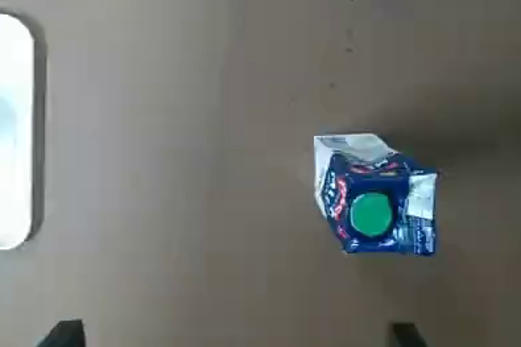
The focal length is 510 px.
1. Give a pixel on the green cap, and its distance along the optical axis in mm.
(371, 215), 405 mm
